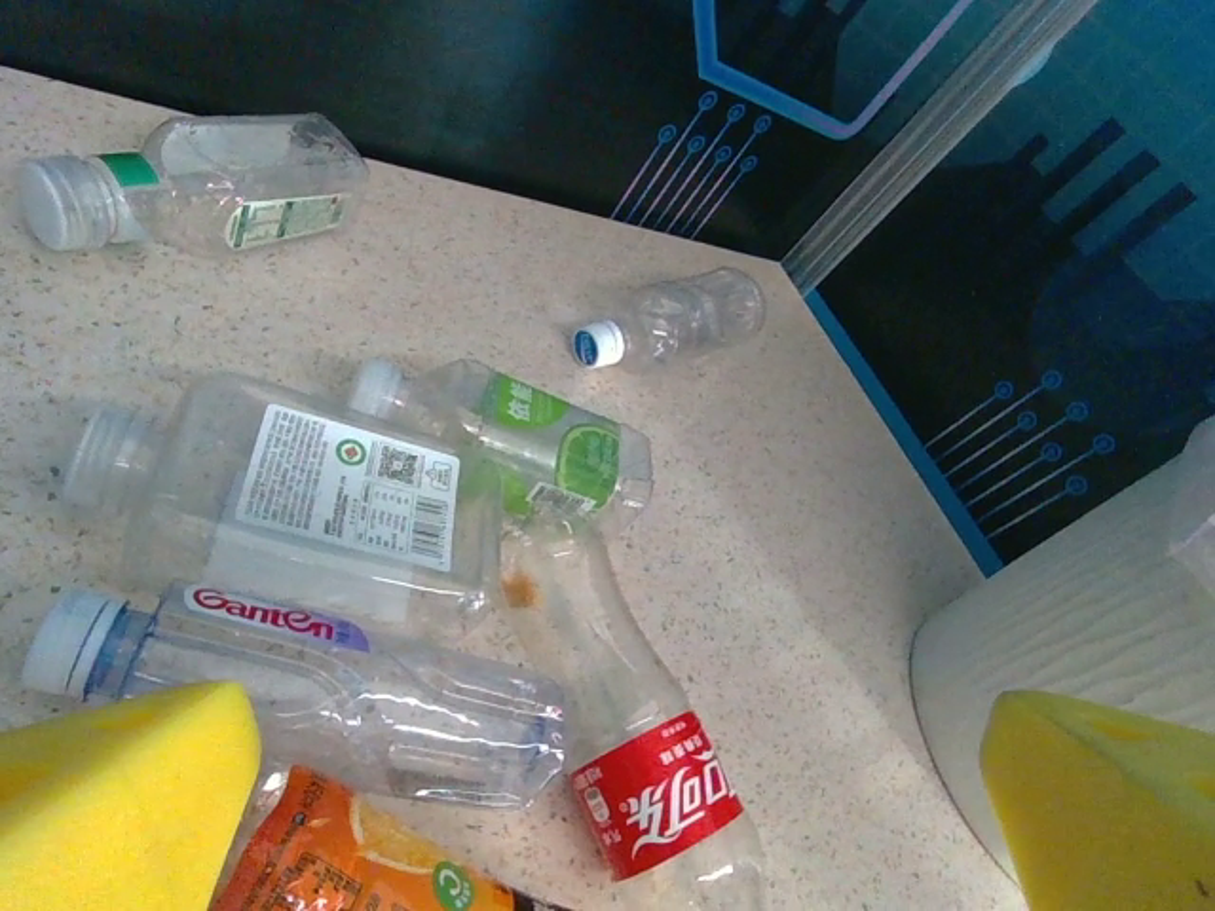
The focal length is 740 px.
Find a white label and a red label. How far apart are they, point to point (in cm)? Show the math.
White label: pixel (331, 483), depth ~ 29.9 cm
Red label: pixel (655, 796), depth ~ 29.0 cm
Offset across the image ~ 18.0 cm
Depth offset = 29.9 - 29.0 = 0.9 cm
Total distance = sqrt(offset across the image**2 + depth offset**2) = sqrt(18.0**2 + 0.9**2) = 18.0 cm
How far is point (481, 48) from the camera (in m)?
0.509
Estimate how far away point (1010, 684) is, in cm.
44.3
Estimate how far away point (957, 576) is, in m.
0.635
